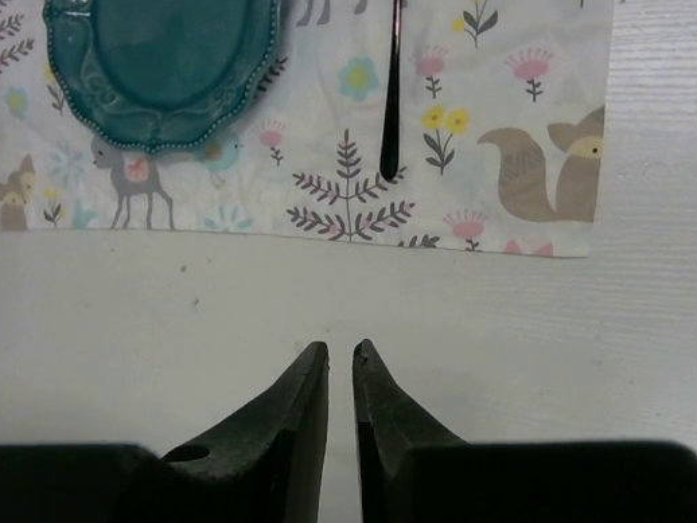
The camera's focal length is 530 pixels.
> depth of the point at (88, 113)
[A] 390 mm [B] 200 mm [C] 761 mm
A
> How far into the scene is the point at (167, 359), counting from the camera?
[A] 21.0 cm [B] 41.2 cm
B
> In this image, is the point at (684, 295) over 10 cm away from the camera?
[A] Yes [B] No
A
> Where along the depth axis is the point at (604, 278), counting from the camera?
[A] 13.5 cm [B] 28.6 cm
B
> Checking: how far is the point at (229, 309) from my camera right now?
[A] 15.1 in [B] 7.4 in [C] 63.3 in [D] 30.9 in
A
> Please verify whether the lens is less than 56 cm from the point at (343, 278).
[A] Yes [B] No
A
